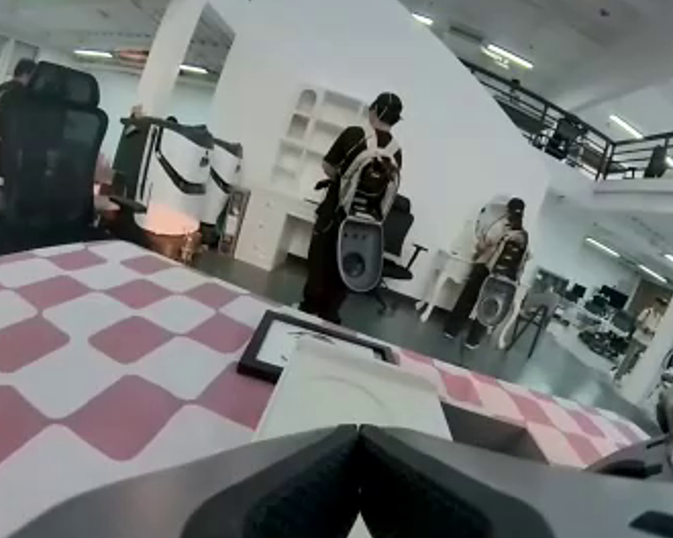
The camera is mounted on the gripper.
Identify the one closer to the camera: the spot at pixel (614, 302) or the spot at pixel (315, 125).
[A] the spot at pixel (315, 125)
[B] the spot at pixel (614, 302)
[A]
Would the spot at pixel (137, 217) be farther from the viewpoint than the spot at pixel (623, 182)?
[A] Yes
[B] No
[B]
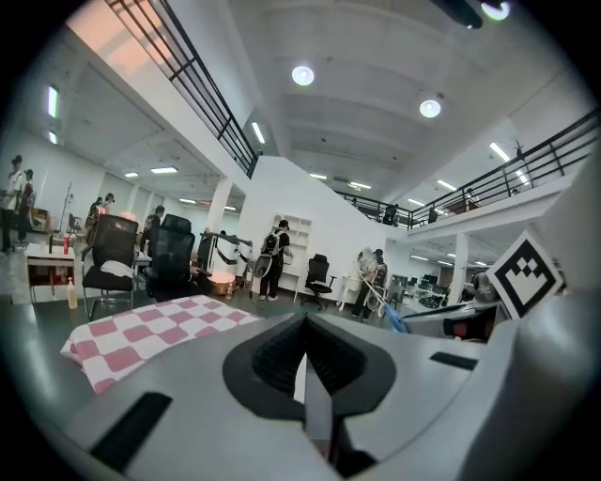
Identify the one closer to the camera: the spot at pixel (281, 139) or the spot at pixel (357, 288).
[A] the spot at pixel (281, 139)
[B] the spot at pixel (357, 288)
[B]
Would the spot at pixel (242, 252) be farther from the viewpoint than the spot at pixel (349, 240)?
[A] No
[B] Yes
[A]
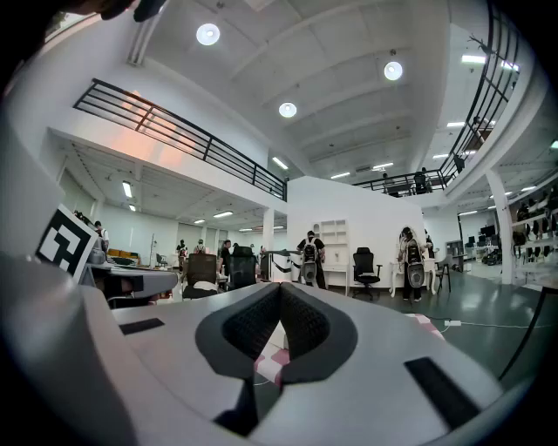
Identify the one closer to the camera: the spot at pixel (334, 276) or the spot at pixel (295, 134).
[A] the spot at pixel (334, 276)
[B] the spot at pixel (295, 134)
[A]
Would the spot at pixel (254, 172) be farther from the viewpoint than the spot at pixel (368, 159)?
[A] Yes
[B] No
[B]
